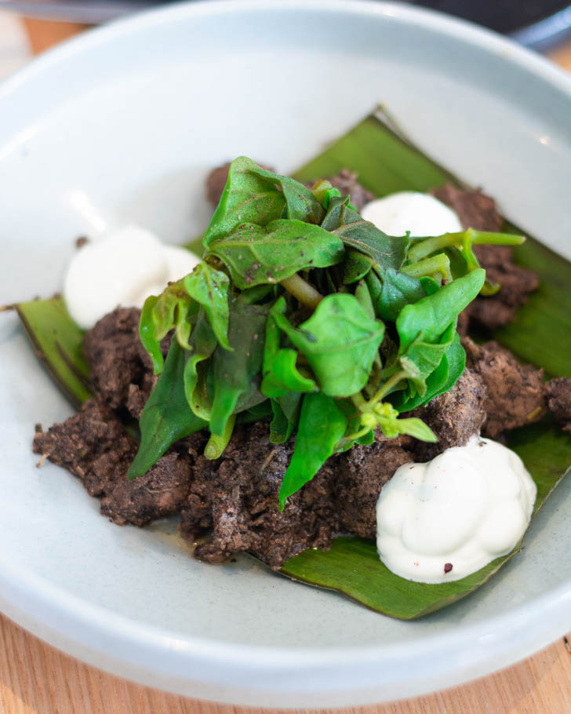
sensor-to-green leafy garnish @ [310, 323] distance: 29.0 cm
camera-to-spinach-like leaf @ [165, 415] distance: 33.3 cm
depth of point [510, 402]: 36.8 cm
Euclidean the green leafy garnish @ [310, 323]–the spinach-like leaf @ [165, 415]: 6.9 cm
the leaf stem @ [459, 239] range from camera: 35.1 cm
